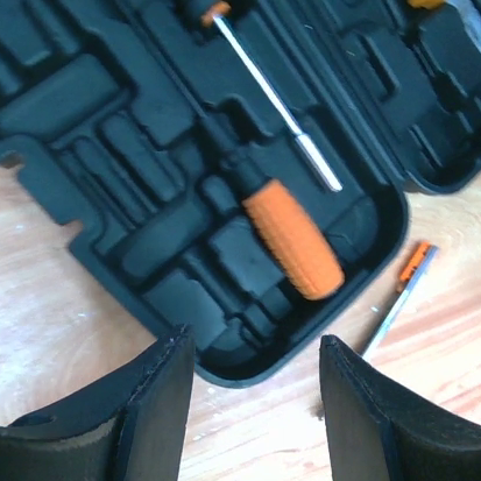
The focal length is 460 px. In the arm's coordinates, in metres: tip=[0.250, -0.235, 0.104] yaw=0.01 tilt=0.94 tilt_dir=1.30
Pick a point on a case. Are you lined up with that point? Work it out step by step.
Case: pixel (93, 90)
Spot straight below the gripper: (207, 324)
Gap right in the image: about -0.052 m
Gap up in the image: about 0.102 m
Image right, in the arm's axes = (cos(yaw), sin(yaw)) = (cos(0.01), sin(0.01)) = (1.000, 0.010)
Image up, in the arm's axes = (-sin(yaw), cos(yaw)) = (-0.010, 1.000)
Move = gap right * image right + gap up * image up = -0.052 * (1.000, 0.010) + 0.102 * (-0.010, 1.000) = (-0.053, 0.101) m
Goal = tip + move = (0.250, -0.235) + (-0.053, 0.101) = (0.197, -0.134) m
Distance to move = sqrt((-0.053)^2 + 0.101^2) = 0.114 m
Lined up (within 0.02 m)? 0.114 >= 0.02, so no
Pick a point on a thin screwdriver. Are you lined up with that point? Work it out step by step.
Thin screwdriver: pixel (417, 267)
Spot straight below the gripper: (207, 324)
Gap right in the image: about 0.133 m
Gap up in the image: about 0.032 m
Image right, in the arm's axes = (cos(yaw), sin(yaw)) = (cos(0.01), sin(0.01)) = (1.000, 0.010)
Image up, in the arm's axes = (-sin(yaw), cos(yaw)) = (-0.010, 1.000)
Move = gap right * image right + gap up * image up = 0.133 * (1.000, 0.010) + 0.032 * (-0.010, 1.000) = (0.133, 0.033) m
Goal = tip + move = (0.250, -0.235) + (0.133, 0.033) = (0.383, -0.202) m
Distance to move = sqrt(0.133^2 + 0.033^2) = 0.137 m
Lined up (within 0.02 m)? 0.137 >= 0.02, so no
